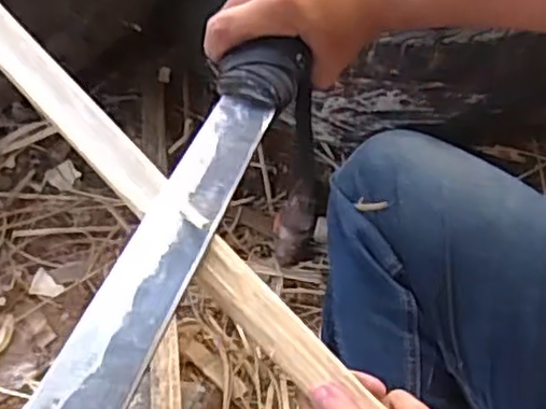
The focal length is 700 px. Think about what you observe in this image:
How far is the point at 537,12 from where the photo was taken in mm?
417

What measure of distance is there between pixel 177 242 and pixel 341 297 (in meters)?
0.231

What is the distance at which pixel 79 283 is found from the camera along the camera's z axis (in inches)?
27.68

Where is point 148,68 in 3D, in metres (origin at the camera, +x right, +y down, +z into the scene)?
(-0.140, -0.156, 0.827)

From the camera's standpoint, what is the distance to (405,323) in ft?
1.786

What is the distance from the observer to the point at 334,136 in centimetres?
71.2

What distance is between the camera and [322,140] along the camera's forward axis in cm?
73.0

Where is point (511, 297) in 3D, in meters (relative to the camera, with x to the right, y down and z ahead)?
(0.182, 0.071, 0.518)

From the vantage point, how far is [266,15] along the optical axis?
40.3 centimetres

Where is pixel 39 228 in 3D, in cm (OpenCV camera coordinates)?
(-23.4, 2.5, 74.6)

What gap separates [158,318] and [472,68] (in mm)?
388

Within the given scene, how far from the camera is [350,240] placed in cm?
57.2

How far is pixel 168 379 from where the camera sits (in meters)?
0.582

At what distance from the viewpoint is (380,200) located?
568mm
